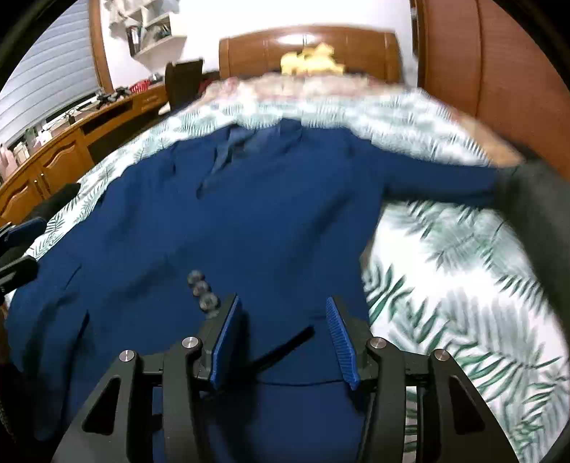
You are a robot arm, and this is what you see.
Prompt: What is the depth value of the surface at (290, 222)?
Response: Roughly 17 centimetres.

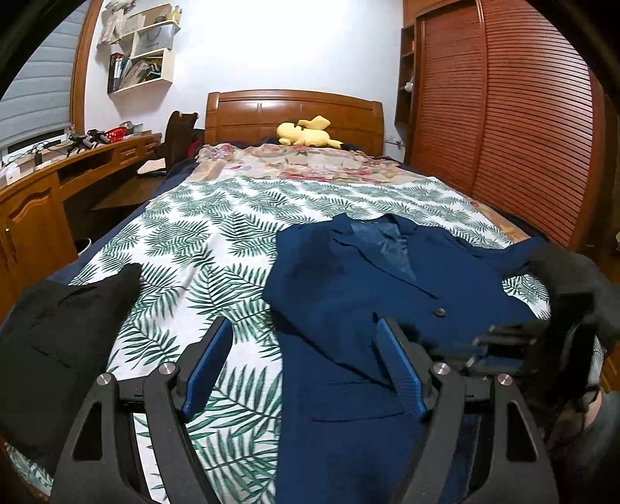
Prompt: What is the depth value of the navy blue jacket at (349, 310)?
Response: Roughly 30 centimetres.

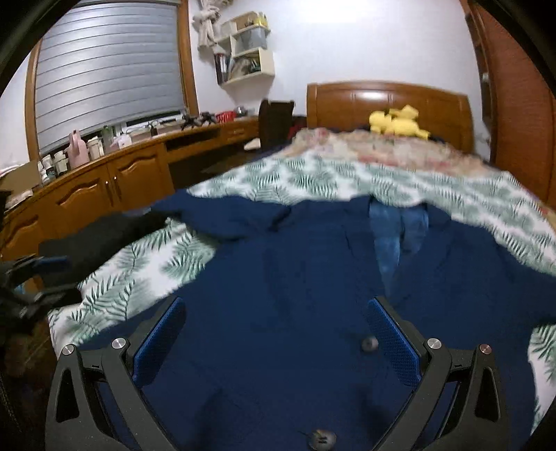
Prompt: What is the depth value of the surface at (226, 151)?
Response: Roughly 156 centimetres.

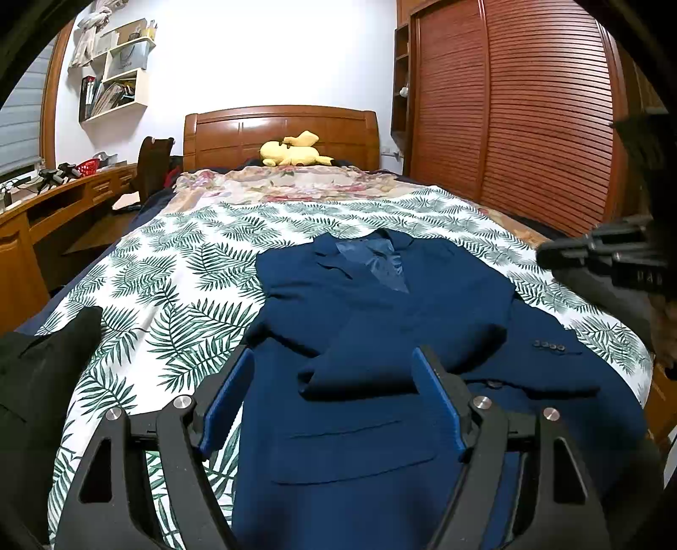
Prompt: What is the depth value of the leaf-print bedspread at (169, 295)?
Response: Roughly 35 centimetres.

